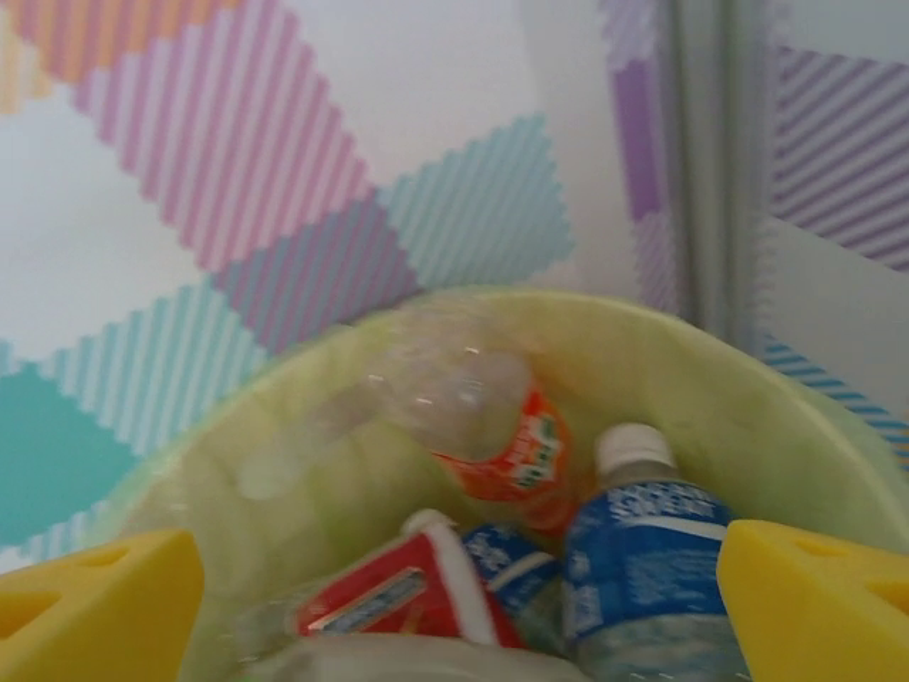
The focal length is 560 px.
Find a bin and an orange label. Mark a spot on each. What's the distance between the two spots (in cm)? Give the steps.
Bin: at (793, 461), depth ~ 16.8 cm
Orange label: at (529, 476), depth ~ 23.4 cm
Gap in the image plane ~ 7.3 cm
Depth gap = 23.4 - 16.8 = 6.6 cm
Distance = sqrt(gap in the image plane**2 + depth gap**2) = sqrt(7.3**2 + 6.6**2) = 9.8 cm
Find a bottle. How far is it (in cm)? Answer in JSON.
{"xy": [645, 614], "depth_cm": 16.9}
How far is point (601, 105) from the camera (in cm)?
27.6
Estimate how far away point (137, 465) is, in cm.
29.7
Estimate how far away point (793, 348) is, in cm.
33.4
